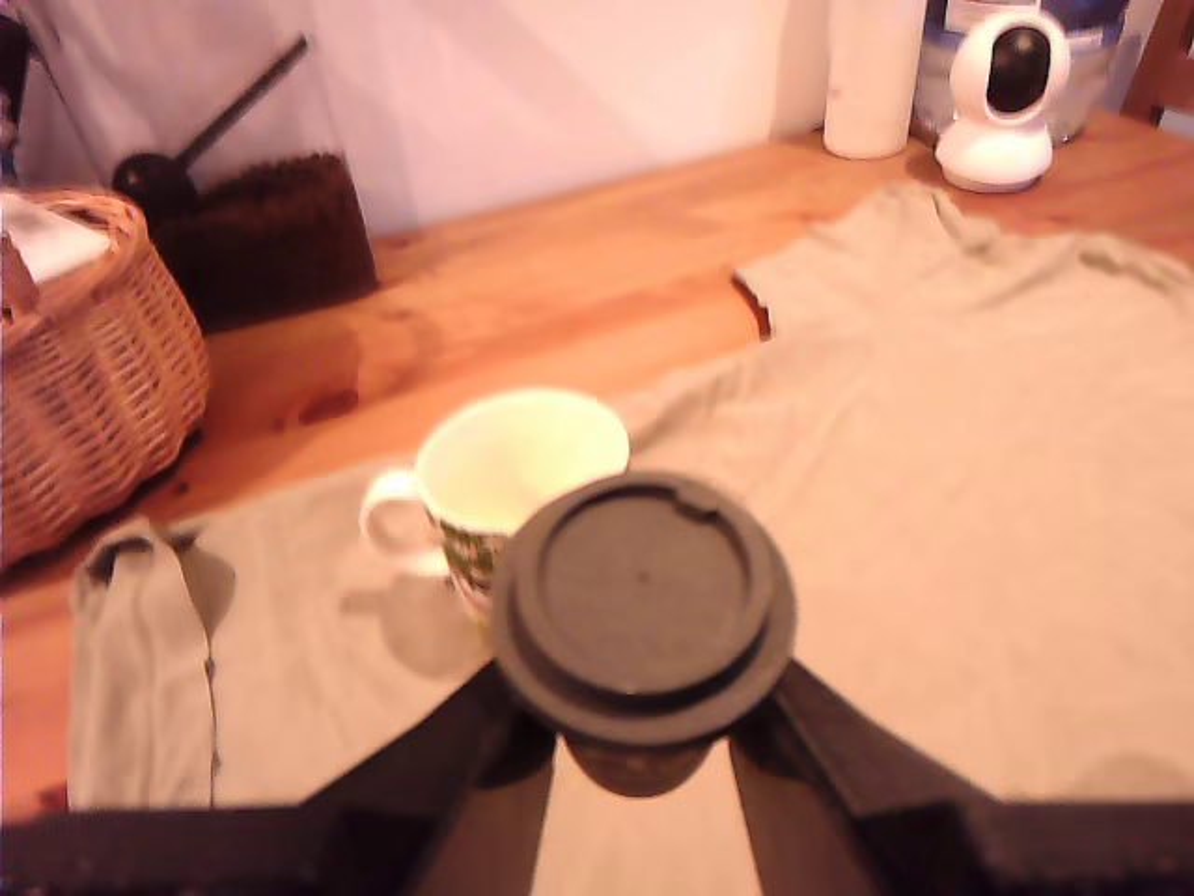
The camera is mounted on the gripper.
Q: How wide should I open the fingers to get around the dark coffee capsule? Roughly is fine. Tell me briefly.
A: About 4 cm, judging by the image.
Q: What distance is there between the dark coffee capsule located at column 644, row 607 and the wooden table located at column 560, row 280? Roughly is fine. Answer in a sentence.
A: The distance is about 52 cm.
Q: The dark coffee capsule and the wooden table: which of them is farther from the lens? Answer in a sentence.
A: It's the wooden table.
